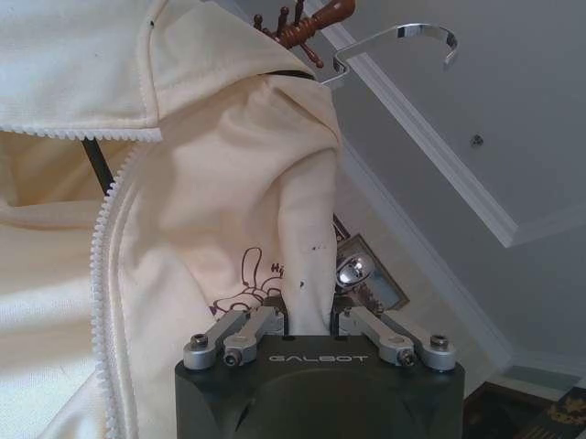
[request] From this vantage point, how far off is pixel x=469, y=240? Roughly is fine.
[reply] ~293 cm
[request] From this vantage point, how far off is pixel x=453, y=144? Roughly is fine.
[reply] ~263 cm
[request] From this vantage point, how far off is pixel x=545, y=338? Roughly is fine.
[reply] ~281 cm
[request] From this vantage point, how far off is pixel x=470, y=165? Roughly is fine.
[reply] ~261 cm
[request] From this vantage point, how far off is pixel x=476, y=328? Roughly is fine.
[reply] ~337 cm
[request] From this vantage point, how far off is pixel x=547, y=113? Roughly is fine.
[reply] ~189 cm
